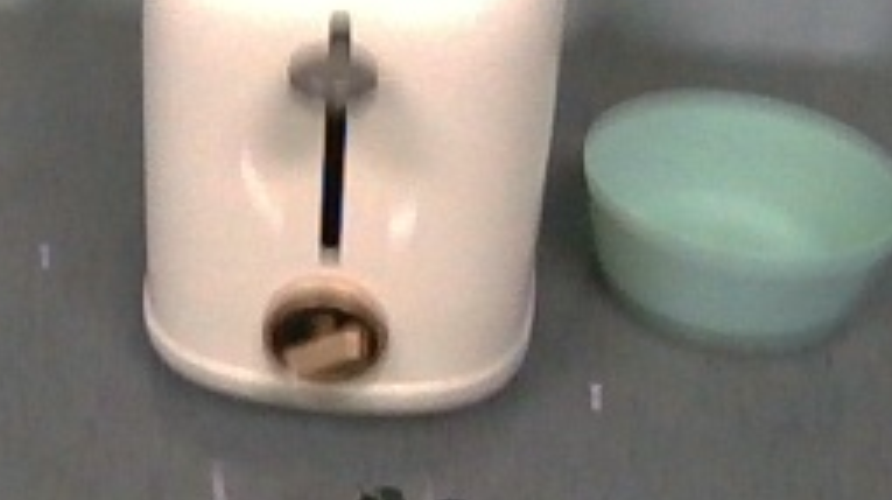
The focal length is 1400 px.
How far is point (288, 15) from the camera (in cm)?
38.4
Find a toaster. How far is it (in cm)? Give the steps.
Location: (355, 50)
Opposite edges: (145, 83), (554, 83)
Span in the image = 554 - 145 = 409 px
Physical span ≈ 12.0 cm
Distance from the camera = focal length * physical span / span in the image = 1400 * 12.0 / 409 = 41.1 cm
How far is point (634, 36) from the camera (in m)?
0.73
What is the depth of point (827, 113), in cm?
67.1
